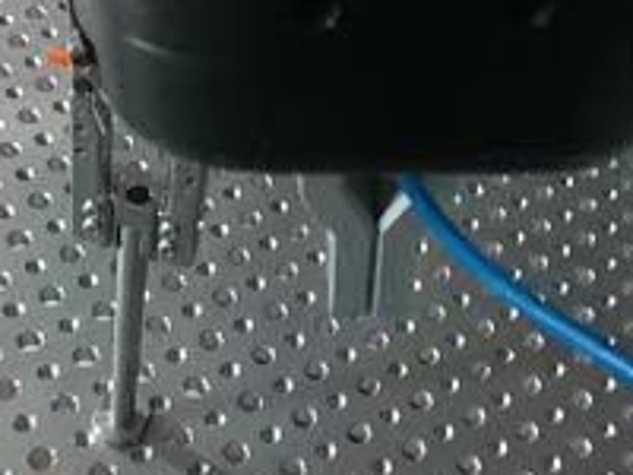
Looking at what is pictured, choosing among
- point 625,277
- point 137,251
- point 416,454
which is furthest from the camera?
point 625,277

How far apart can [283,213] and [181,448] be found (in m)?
0.11

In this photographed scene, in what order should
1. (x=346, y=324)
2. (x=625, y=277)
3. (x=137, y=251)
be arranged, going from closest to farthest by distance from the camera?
(x=137, y=251)
(x=346, y=324)
(x=625, y=277)

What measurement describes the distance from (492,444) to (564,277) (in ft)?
0.29

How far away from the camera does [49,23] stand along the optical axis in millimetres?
431

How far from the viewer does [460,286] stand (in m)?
0.39

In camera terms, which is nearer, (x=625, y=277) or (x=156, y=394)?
(x=156, y=394)

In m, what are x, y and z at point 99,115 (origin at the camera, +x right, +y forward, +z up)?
(-0.047, 0.209, 0.027)

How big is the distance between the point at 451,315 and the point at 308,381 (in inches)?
2.62

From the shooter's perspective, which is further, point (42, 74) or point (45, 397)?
point (42, 74)

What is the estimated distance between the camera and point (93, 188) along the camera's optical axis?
226 mm

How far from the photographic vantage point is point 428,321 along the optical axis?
372mm

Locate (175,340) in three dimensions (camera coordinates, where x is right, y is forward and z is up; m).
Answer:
(-0.051, 0.346, -0.037)

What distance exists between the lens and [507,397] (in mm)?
360

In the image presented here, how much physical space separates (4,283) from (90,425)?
0.223 feet

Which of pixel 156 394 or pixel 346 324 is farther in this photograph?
pixel 346 324

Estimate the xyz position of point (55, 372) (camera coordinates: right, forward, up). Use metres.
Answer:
(-0.091, 0.333, -0.047)

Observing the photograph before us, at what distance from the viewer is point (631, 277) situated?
0.41 meters

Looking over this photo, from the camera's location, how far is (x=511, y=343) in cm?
37.4

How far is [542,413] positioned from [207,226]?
5.77 inches

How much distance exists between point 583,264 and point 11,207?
0.23 m

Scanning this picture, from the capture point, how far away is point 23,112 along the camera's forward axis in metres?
0.40

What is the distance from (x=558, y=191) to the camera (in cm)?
42.8
